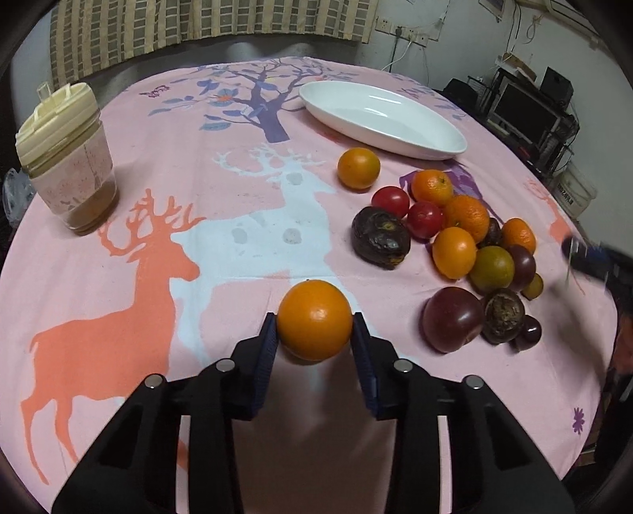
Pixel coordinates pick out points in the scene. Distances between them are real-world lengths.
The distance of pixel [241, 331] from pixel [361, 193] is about 0.151 m.
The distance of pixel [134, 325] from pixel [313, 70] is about 0.613 m.
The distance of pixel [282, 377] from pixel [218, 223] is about 0.113 m.
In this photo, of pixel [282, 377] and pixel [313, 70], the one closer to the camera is pixel [282, 377].
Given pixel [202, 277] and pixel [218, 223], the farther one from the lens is pixel [218, 223].
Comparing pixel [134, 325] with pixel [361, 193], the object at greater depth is pixel [361, 193].
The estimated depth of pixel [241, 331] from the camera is 0.124 m.
